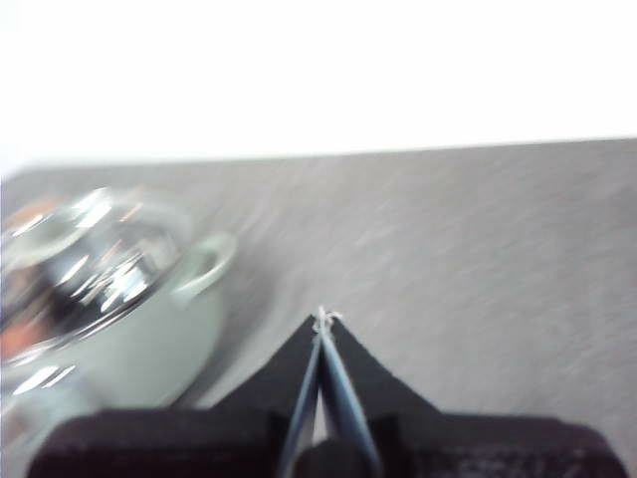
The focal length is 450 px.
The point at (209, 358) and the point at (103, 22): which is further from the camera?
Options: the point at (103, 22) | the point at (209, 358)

the point at (103, 22)

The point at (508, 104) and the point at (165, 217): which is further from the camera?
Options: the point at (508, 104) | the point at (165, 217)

the point at (508, 104)

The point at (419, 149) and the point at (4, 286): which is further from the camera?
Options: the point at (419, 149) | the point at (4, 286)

the point at (419, 149)

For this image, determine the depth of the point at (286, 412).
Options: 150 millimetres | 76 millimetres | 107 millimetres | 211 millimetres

76 millimetres

